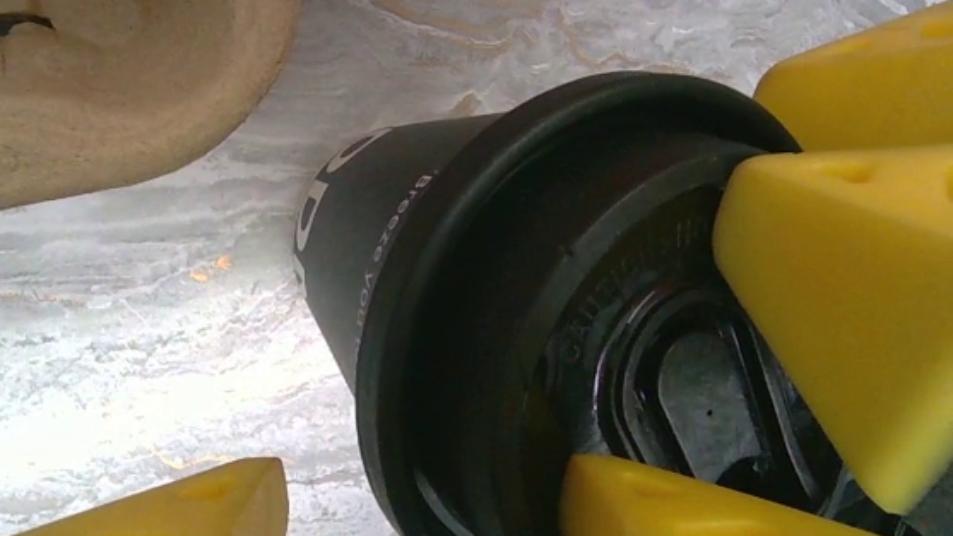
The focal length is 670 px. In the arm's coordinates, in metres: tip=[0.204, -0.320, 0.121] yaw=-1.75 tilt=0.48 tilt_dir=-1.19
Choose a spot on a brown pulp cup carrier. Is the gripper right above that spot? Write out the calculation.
Brown pulp cup carrier: pixel (81, 0)
Where the gripper would land: (423, 493)
Gap right in the picture ≈ -0.041 m
Gap up in the picture ≈ 0.075 m
Picture right, in the arm's axes = (cos(yaw), sin(yaw)) = (cos(-1.75), sin(-1.75)) = (-0.178, -0.984)
Picture up, in the arm's axes = (-sin(yaw), cos(yaw)) = (0.984, -0.178)
Move = gap right · picture right + gap up · picture up = -0.041 · (-0.178, -0.984) + 0.075 · (0.984, -0.178) = (0.081, 0.027) m
Goal = tip + move = (0.204, -0.320) + (0.081, 0.027) = (0.285, -0.293) m
Length of the move = √(0.081² + 0.027²) = 0.085 m
Lined up (within 0.02 m)? 0.085 ≥ 0.02, so no
